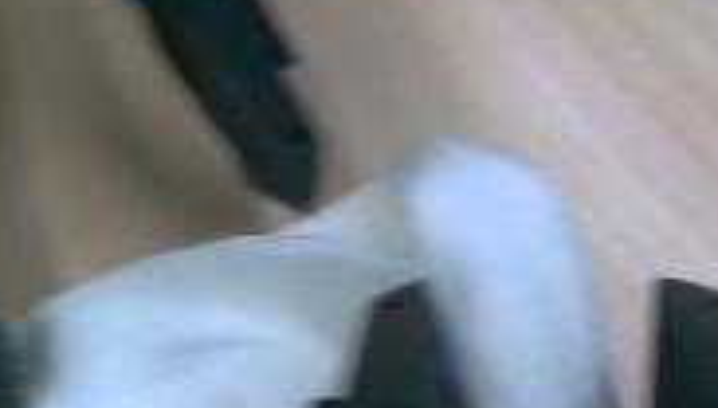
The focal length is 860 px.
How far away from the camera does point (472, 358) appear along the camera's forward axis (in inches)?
3.55

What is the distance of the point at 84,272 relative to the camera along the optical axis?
0.478 ft

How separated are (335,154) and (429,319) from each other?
70mm

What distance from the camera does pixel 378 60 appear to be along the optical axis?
0.551 feet

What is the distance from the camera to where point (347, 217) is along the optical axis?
11.8 cm

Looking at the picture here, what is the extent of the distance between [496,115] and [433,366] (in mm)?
85

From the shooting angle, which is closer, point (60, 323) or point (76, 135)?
point (60, 323)

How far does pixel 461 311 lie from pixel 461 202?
0.013 m

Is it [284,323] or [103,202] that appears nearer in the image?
[284,323]

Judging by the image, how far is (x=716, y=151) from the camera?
0.498 ft

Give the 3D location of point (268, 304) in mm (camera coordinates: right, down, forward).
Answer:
(-10, 12, 102)

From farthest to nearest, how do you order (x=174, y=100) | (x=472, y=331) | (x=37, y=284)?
(x=174, y=100), (x=37, y=284), (x=472, y=331)

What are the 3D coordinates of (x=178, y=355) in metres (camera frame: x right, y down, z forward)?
(-0.020, 0.017, 0.100)

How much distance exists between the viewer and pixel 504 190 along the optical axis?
0.099 meters

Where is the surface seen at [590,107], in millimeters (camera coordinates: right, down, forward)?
(44, -18, 159)

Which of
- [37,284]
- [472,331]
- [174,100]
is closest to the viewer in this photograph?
[472,331]

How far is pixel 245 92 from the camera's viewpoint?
125 mm

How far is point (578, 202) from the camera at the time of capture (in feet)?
0.484

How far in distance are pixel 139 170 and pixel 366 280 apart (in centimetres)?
6.9

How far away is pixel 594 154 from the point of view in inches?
6.02

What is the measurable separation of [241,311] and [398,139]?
64 mm

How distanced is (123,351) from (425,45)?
0.092 m

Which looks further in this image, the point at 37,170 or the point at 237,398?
the point at 37,170
